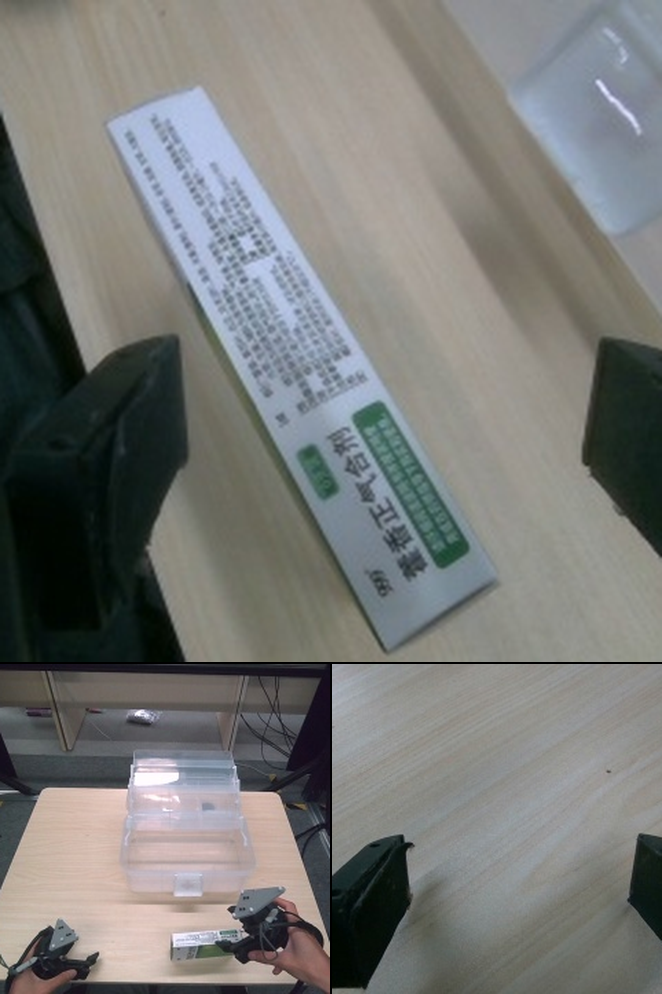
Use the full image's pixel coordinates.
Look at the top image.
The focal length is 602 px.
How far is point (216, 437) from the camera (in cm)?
21.6
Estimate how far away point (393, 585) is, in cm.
11.7
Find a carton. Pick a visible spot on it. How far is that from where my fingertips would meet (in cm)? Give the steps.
Where the fingertips would meet: at (377, 366), depth: about 11.2 cm
Carton: at (299, 344), depth: about 13.2 cm
Forward = object depth - fingertip depth = 13.2 - 11.2 = 2.0 cm
Right of the fingertips: about -1.6 cm
Down from the fingertips: about -0.4 cm
Straight-line distance = sqrt(forward^2 + right^2 + down^2) = sqrt(2.0^2 + (-1.6)^2 + (-0.4)^2) = 2.6 cm
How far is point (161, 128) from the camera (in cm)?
14.9
